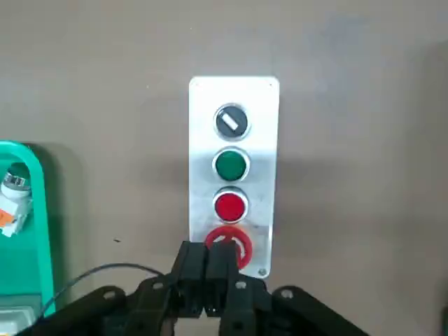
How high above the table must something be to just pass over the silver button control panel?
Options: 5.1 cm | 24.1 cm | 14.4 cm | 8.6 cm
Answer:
8.6 cm
